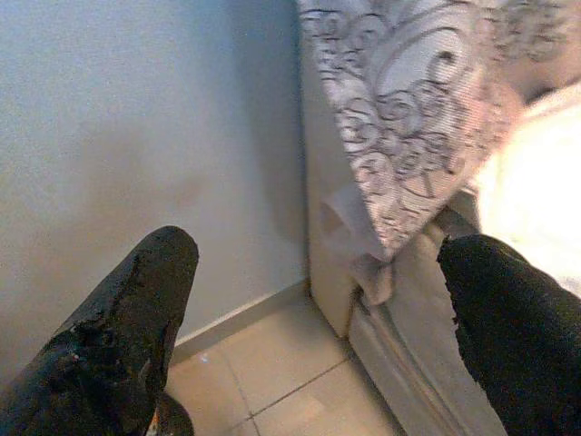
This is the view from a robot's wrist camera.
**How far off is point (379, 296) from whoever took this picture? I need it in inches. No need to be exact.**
20 inches

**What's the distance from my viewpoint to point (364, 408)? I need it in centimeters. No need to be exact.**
78 centimeters

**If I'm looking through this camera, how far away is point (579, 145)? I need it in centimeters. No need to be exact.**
34 centimeters

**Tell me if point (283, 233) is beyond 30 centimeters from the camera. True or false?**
True

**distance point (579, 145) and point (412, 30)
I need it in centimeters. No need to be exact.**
23 centimeters

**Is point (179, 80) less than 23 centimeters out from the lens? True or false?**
False

